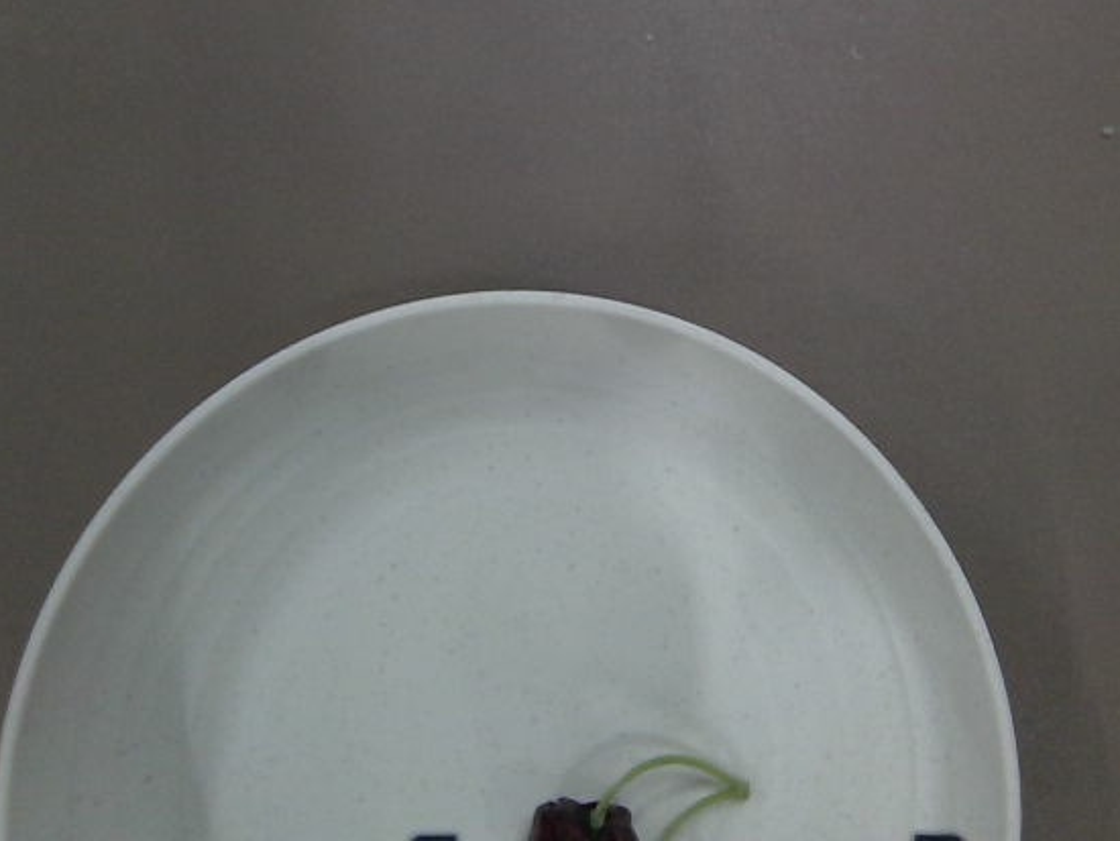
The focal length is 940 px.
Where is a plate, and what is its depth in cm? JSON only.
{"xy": [355, 536], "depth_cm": 20.8}
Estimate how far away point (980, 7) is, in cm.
24.3
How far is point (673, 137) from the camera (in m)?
0.233
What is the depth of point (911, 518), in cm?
19.3
